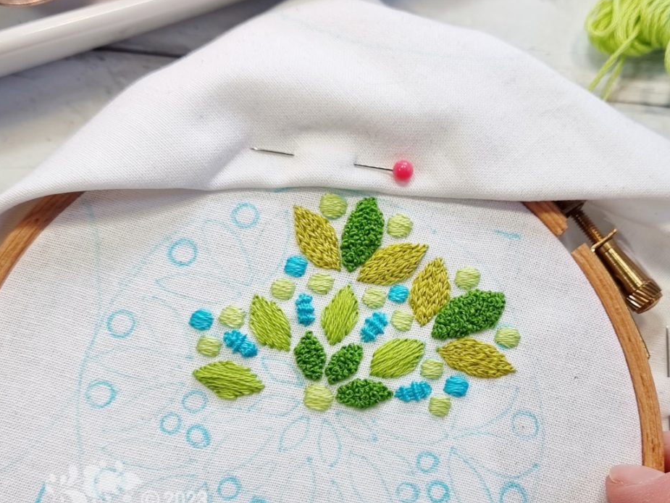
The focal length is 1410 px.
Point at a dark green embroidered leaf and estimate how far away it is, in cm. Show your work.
Location: (361, 234)
Edge pixels: (348, 270), (374, 198)
Size in the image = √((374 - 348)² + (270 - 198)²) = 77 px
True size ≈ 1.9 cm
Depth = focal length × true size / size in the image = 1410 × 1.9 / 77 = 34.8 cm
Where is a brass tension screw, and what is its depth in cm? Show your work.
Location: (616, 261)
Edge pixels: (566, 201), (653, 306)
Size in the image = √((653 - 566)² + (306 - 201)²) = 136 px
True size ≈ 3.4 cm
Depth = focal length × true size / size in the image = 1410 × 3.4 / 136 = 35.2 cm
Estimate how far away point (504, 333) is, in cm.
34.2
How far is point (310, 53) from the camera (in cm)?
35.9
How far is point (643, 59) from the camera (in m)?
0.395
